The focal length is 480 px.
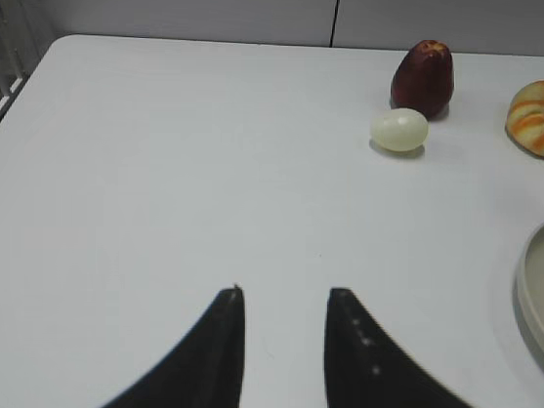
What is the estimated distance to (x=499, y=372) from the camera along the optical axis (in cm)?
34.5

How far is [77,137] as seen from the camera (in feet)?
1.659

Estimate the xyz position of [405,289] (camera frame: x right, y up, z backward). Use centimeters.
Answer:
(10.8, -6.9, -38.8)

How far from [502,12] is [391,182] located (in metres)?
0.332

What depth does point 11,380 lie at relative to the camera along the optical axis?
13.17 inches

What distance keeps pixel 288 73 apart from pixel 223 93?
0.306 ft

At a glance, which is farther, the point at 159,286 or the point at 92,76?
the point at 92,76

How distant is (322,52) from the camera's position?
650mm

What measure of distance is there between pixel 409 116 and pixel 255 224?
193 mm

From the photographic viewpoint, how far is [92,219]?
43.0cm

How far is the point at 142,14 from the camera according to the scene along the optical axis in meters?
0.638

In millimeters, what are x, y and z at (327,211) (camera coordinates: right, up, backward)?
(52, -7, -443)

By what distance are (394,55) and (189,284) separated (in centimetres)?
44.6

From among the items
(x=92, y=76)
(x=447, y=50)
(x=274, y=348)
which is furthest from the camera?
(x=92, y=76)

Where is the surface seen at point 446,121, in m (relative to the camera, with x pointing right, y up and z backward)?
(0.200, 0.095, -0.551)

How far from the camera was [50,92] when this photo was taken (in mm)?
561

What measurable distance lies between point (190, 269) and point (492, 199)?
0.292 meters

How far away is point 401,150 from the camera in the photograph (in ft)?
1.624

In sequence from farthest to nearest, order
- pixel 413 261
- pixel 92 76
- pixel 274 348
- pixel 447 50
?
pixel 92 76
pixel 447 50
pixel 413 261
pixel 274 348

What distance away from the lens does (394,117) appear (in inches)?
19.09

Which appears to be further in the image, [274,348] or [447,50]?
[447,50]

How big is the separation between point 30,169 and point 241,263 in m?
0.235

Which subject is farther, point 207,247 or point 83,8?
point 83,8
